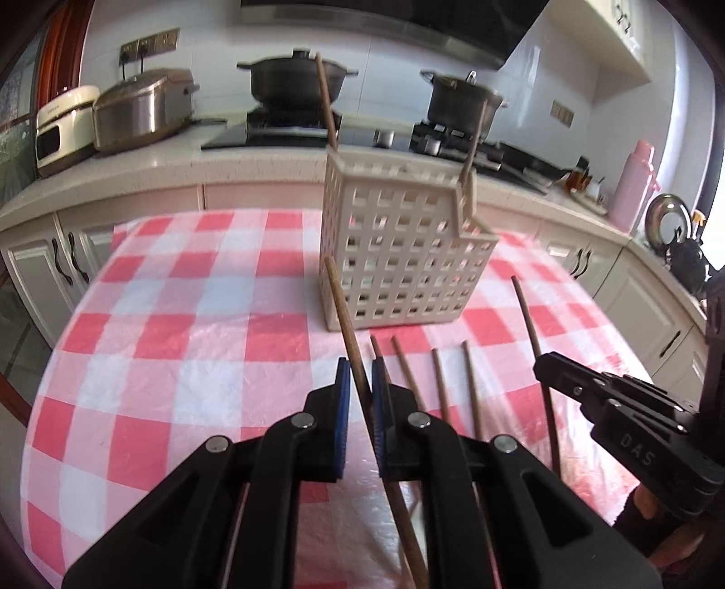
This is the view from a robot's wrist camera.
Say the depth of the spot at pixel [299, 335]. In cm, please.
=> 24.5cm, roughly.
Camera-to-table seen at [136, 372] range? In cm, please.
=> Close to 17.7cm.
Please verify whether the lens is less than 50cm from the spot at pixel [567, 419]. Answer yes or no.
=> Yes
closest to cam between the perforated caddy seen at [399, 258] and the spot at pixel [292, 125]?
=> It's the perforated caddy seen at [399, 258].
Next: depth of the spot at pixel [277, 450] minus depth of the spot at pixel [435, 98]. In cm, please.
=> -54.5cm.
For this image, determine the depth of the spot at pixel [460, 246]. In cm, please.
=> Its depth is about 21.7cm.
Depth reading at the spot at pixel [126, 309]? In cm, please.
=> 22.3cm.
